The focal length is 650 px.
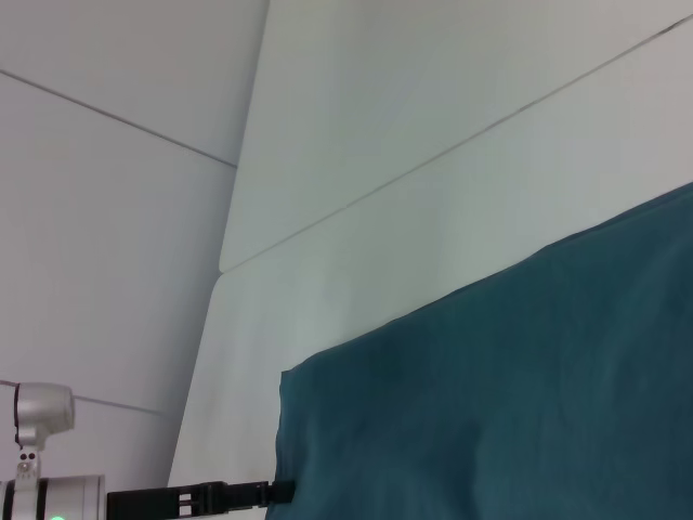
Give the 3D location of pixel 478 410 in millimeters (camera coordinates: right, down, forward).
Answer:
(80, 94, 422)

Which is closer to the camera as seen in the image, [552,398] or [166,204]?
[552,398]

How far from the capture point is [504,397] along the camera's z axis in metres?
0.406

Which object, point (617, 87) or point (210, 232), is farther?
point (210, 232)

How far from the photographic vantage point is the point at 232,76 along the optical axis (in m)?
1.087

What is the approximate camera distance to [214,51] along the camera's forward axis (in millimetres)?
1078

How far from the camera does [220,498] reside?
51.3 cm

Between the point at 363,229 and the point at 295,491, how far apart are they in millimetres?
243

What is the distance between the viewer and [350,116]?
729 mm

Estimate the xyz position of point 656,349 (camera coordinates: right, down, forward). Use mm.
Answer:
(150, 43, 327)

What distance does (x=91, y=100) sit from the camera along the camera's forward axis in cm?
96.1

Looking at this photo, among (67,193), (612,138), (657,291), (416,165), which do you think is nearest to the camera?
(657,291)

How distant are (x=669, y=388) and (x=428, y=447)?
0.580 feet

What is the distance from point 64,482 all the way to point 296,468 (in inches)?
7.58

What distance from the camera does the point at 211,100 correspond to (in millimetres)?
1061

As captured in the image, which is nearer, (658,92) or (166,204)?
(658,92)

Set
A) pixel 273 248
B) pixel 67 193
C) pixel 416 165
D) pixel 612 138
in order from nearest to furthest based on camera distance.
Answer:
pixel 612 138 → pixel 416 165 → pixel 273 248 → pixel 67 193

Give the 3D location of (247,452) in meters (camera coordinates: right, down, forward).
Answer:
(-0.112, 0.201, 0.701)

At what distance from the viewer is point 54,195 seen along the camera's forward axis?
3.008ft

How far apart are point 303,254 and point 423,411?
0.307 meters

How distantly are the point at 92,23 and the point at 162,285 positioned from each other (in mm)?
400

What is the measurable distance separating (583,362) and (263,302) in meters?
0.479

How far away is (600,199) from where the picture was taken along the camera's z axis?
38.9cm
